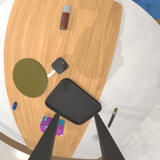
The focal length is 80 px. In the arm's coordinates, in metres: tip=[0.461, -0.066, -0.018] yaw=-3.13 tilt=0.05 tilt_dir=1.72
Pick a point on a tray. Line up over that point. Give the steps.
Tray: pixel (72, 102)
Going straight down, the gripper lands at: (76, 99)
Offset right in the image ≈ -0.009 m
Offset up in the image ≈ -0.008 m
Image right, in the arm's axes = (cos(yaw), sin(yaw)) = (cos(-3.13), sin(-3.13)) = (-1.000, -0.012)
Image up, in the arm's axes = (-sin(yaw), cos(yaw)) = (0.012, -1.000)
Move = offset right × image right + offset up × image up = -0.009 × (-1.000, -0.012) + (-0.008) × (0.012, -1.000) = (0.009, 0.008) m
Target = tip + move = (0.461, -0.066) + (0.009, 0.008) = (0.470, -0.058) m
Length of the move = √(0.009² + 0.008²) = 0.012 m
Already lined up (within 0.02 m)? 0.012 < 0.02, so yes
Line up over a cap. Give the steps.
Cap: pixel (95, 138)
Going straight down, the gripper lands at: (76, 99)
Offset right in the image ≈ 0.064 m
Offset up in the image ≈ -0.163 m
Image right, in the arm's axes = (cos(yaw), sin(yaw)) = (cos(-3.13), sin(-3.13)) = (-1.000, -0.012)
Image up, in the arm's axes = (-sin(yaw), cos(yaw)) = (0.012, -1.000)
Move = offset right × image right + offset up × image up = 0.064 × (-1.000, -0.012) + (-0.163) × (0.012, -1.000) = (-0.066, 0.162) m
Target = tip + move = (0.461, -0.066) + (-0.066, 0.162) = (0.395, 0.096) m
Length of the move = √((-0.066)² + 0.162²) = 0.175 m
Already lined up (within 0.02 m)? 0.175 ≥ 0.02, so no
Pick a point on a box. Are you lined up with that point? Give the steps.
Box: pixel (47, 121)
Going straight down, the gripper lands at: (76, 99)
Offset right in the image ≈ -0.079 m
Offset up in the image ≈ -0.065 m
Image right, in the arm's axes = (cos(yaw), sin(yaw)) = (cos(-3.13), sin(-3.13)) = (-1.000, -0.012)
Image up, in the arm's axes = (-sin(yaw), cos(yaw)) = (0.012, -1.000)
Move = offset right × image right + offset up × image up = -0.079 × (-1.000, -0.012) + (-0.065) × (0.012, -1.000) = (0.078, 0.066) m
Target = tip + move = (0.461, -0.066) + (0.078, 0.066) = (0.539, 0.000) m
Length of the move = √(0.078² + 0.066²) = 0.102 m
Lined up (within 0.02 m)? 0.102 ≥ 0.02, so no
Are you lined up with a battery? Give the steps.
Battery: pixel (64, 17)
Going straight down, the gripper lands at: (76, 99)
Offset right in the image ≈ -0.023 m
Offset up in the image ≈ 0.170 m
Image right, in the arm's axes = (cos(yaw), sin(yaw)) = (cos(-3.13), sin(-3.13)) = (-1.000, -0.012)
Image up, in the arm's axes = (-sin(yaw), cos(yaw)) = (0.012, -1.000)
Move = offset right × image right + offset up × image up = -0.023 × (-1.000, -0.012) + 0.170 × (0.012, -1.000) = (0.025, -0.170) m
Target = tip + move = (0.461, -0.066) + (0.025, -0.170) = (0.486, -0.236) m
Length of the move = √(0.025² + (-0.170)²) = 0.172 m
Lined up (within 0.02 m)? 0.172 ≥ 0.02, so no
